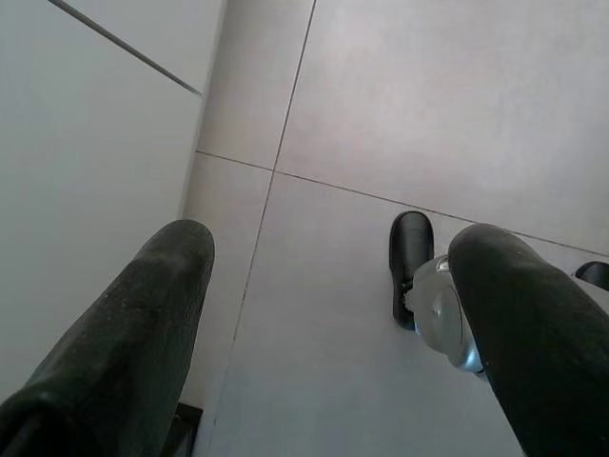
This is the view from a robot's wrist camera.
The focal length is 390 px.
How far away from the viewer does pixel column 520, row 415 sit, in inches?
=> 2.9 in
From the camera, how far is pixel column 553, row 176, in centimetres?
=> 60.7 cm
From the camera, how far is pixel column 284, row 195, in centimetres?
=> 65.1 cm
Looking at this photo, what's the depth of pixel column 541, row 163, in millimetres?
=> 607 mm
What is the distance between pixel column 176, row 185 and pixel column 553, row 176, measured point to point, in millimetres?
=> 577 mm
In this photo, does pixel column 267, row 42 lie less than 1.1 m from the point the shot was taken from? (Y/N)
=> Y
